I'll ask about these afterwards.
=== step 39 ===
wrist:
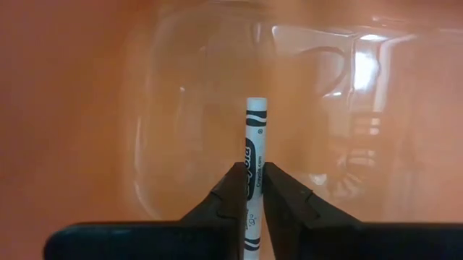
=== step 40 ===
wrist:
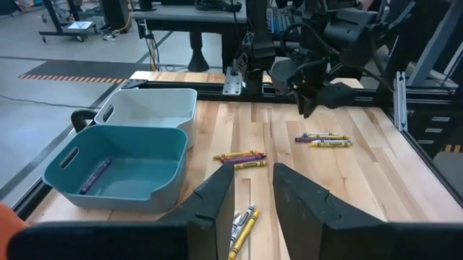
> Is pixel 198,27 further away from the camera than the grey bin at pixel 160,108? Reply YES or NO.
YES.
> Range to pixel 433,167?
Around 18.6 inches.
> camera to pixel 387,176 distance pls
Around 17.8 inches.
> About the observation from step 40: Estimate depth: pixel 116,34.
Around 154.4 inches.
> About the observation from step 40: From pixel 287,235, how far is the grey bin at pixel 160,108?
Around 21.3 inches.
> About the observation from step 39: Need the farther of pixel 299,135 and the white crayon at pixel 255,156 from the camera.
Pixel 299,135.
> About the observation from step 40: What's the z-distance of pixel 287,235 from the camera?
Around 3.4 inches.
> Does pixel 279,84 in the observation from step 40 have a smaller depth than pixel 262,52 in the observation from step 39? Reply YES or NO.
NO.
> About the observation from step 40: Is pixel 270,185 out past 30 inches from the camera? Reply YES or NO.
NO.
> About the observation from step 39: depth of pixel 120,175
Around 5.4 inches.
